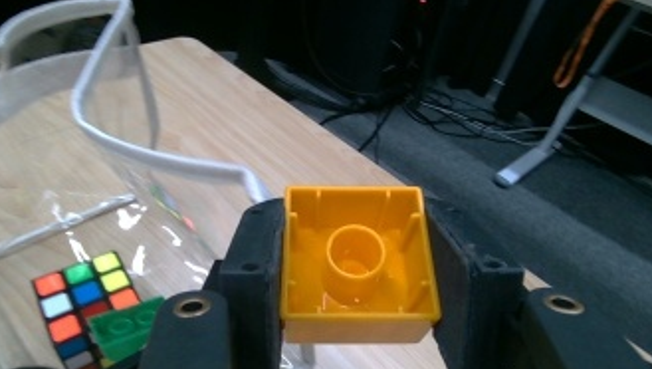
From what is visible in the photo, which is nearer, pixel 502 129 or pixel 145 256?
pixel 145 256

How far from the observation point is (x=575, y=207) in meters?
1.636

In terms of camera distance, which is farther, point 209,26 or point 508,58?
point 508,58

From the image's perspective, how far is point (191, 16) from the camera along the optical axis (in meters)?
1.539

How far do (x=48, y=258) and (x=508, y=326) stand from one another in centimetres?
39.1

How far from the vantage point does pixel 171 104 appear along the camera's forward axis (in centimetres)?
55.7

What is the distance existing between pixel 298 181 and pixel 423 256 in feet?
1.322

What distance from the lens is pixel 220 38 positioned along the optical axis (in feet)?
5.663

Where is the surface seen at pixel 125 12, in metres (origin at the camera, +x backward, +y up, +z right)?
(-0.273, 0.108, -0.127)

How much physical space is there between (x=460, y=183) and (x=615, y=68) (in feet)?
2.414

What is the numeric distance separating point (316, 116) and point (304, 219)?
1708mm

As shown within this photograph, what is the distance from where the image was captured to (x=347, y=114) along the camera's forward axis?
1846 millimetres

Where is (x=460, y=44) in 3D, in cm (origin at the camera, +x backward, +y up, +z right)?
(-209.8, 66.5, 64.2)

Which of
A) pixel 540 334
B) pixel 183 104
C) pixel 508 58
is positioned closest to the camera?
pixel 540 334

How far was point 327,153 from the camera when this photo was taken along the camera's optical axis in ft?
1.772

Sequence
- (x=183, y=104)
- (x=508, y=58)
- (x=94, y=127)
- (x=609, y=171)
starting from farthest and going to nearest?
(x=508, y=58)
(x=609, y=171)
(x=183, y=104)
(x=94, y=127)

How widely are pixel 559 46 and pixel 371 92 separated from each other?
800mm

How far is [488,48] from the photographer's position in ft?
6.760

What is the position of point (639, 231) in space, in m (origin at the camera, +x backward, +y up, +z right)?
(-1.595, -0.173, 1.151)

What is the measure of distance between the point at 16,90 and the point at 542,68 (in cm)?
201.6

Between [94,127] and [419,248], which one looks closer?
[419,248]

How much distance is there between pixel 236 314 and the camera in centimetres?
7.1

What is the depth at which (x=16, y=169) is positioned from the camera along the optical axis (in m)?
0.427
